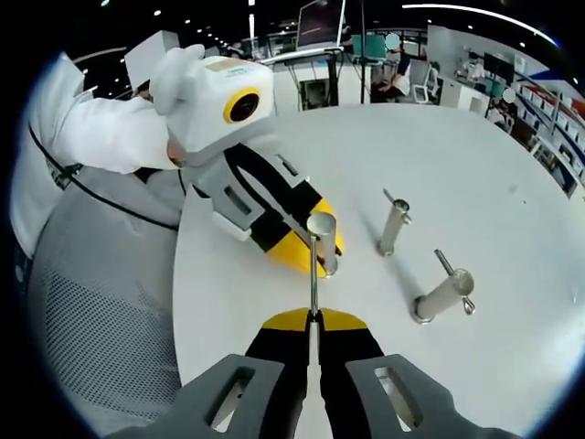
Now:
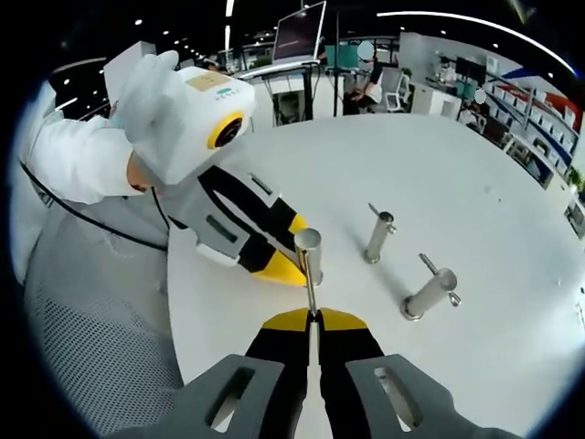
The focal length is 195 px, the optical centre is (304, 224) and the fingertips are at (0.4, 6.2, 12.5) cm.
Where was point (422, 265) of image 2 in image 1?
[437, 263]
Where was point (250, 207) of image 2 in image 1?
[272, 184]
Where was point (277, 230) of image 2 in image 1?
[295, 210]
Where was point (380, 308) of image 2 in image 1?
[390, 306]
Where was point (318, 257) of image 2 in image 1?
[332, 244]
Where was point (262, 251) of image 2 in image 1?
[276, 229]
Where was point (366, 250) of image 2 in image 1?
[379, 240]
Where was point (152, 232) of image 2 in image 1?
[166, 214]
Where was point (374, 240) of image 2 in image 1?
[388, 230]
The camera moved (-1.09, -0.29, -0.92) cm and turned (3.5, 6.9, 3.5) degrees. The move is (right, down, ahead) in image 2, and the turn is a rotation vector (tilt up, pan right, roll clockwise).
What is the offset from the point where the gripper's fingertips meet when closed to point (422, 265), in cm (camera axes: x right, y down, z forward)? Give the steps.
Same point in image 1: (437, 263)
Lens distortion: too large to triangulate
Depth by eye ≈ 18.6 cm
Right of the camera ≈ 13.2 cm
Down from the camera ≈ 4.6 cm
Offset = (right, down, depth) - fingertips = (13.2, 4.6, 18.6) - (0.4, 6.2, 12.5) = (12.8, -1.6, 6.1) cm
Is that point where the fingertips would close? no
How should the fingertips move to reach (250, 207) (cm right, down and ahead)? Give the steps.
Same point in image 1: (272, 184)
Lens distortion: small
Without the rotation = (272, 184) rotated by (-3.5, -6.9, -3.5) degrees = (246, 198)
Parallax in y = 198 - 207 = -9 px, too small to triangulate
Depth by eye ≈ 16.2 cm
Right of the camera = (x - centre x) * depth / focal length = (250 - 304) * 16.2 / 195 = -4.5 cm
Down from the camera = (y - centre y) * depth / focal length = (207 - 224) * 16.2 / 195 = -1.4 cm
Offset = (right, down, depth) - fingertips = (-4.5, -1.4, 16.2) - (0.4, 6.2, 12.5) = (-4.9, -7.6, 3.7) cm
Is that point where the fingertips would close? no
